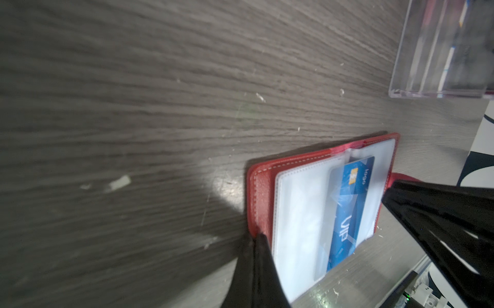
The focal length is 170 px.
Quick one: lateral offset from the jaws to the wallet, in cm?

2.7 centimetres to the right

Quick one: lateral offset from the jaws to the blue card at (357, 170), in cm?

7.9 centimetres to the right

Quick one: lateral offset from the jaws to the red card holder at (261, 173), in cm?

0.6 centimetres to the right

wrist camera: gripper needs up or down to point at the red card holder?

up

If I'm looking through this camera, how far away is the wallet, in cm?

~9.8 centimetres

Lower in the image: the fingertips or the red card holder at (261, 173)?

the fingertips

